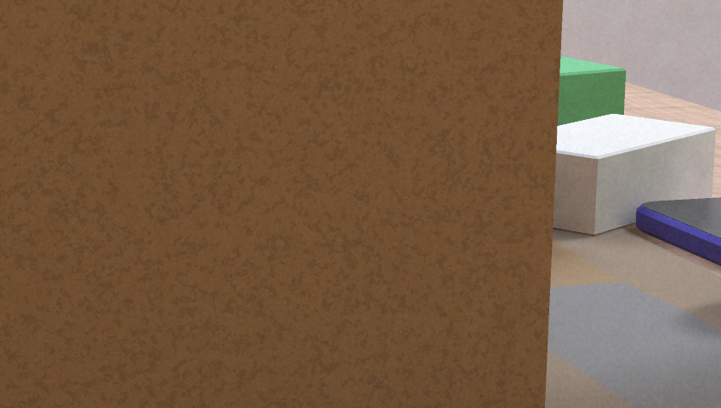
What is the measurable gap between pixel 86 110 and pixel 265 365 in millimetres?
59

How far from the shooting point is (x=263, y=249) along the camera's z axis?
402 millimetres

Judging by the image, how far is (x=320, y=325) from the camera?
0.41 metres

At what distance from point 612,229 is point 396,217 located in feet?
1.01

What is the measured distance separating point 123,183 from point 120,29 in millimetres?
28

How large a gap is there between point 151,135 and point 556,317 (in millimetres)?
229

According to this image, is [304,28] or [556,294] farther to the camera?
[556,294]

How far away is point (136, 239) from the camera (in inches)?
15.54

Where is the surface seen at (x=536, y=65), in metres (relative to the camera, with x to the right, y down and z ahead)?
(0.033, -0.026, 0.409)

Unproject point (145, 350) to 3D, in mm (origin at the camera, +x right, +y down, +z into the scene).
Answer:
(-39, 27, 399)

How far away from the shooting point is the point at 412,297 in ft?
1.35

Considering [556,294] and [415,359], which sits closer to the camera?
[415,359]

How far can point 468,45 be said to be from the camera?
15.92 inches

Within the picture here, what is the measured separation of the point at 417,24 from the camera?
1.315 feet

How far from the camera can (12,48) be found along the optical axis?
1.252ft

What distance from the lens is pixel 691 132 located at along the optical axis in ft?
2.44

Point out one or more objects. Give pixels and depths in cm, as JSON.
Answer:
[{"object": "box", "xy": [627, 169], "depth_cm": 70.9}]

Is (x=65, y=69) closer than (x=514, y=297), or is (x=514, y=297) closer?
(x=65, y=69)
